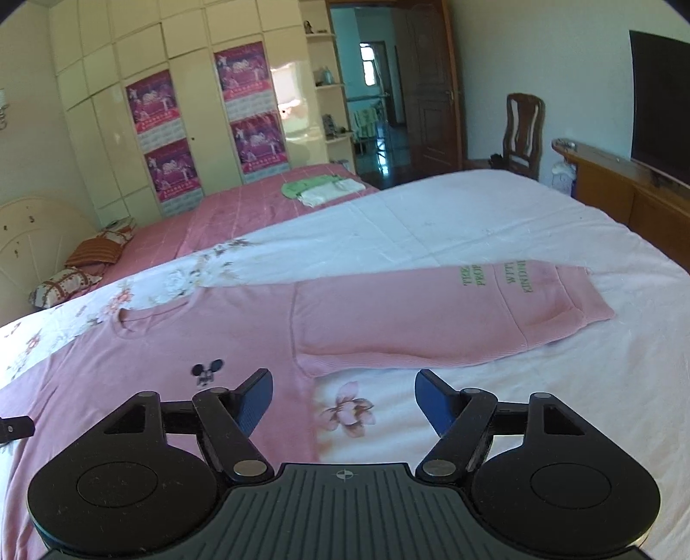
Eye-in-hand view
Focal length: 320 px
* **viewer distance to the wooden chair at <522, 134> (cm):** 186.8
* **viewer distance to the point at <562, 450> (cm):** 5.4
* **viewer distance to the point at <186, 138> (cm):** 206.8
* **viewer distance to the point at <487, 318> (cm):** 33.7
